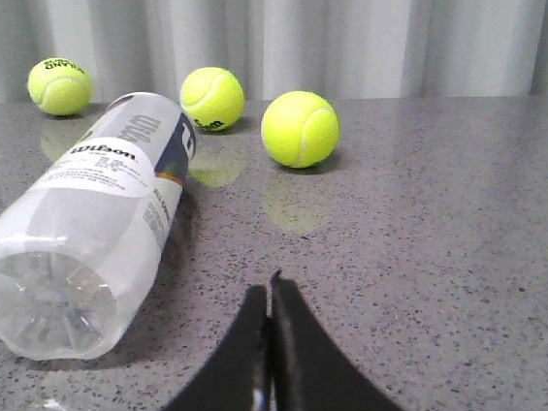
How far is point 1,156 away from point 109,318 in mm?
322

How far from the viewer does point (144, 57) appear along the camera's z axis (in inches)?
25.51

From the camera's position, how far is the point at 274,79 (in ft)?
2.093

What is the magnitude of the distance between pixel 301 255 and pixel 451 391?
0.117m

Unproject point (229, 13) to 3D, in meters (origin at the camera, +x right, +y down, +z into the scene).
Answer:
(-0.059, -0.254, 0.623)

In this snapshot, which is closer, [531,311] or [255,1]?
[531,311]

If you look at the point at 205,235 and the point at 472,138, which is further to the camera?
the point at 472,138

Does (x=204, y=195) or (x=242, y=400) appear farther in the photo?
(x=204, y=195)

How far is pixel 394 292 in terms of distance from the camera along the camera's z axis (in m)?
0.266

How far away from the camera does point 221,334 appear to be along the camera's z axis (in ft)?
0.775

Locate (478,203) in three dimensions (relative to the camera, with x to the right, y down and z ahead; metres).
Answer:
(0.154, -0.002, 0.366)

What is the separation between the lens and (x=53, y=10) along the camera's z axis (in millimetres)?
590

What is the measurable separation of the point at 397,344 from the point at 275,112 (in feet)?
0.738

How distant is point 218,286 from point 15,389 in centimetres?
10.7

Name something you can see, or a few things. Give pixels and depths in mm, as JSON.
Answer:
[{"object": "can", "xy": [93, 222], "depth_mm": 207}]

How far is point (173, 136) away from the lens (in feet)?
1.027

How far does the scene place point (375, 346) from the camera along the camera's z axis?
9.04 inches

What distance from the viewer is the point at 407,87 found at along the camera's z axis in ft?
2.132
